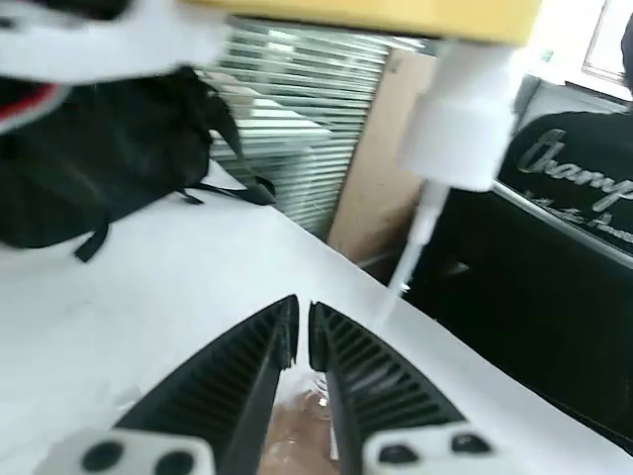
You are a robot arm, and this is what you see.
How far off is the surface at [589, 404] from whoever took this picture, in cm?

The camera is 56.2 centimeters from the surface at [589, 404].

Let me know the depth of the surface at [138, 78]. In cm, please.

Close to 59.9 centimeters.

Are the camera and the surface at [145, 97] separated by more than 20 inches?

Yes

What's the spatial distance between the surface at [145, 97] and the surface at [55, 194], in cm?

approx 20.3 centimeters

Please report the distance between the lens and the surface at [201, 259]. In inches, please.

Roughly 21.7 inches from the viewpoint.

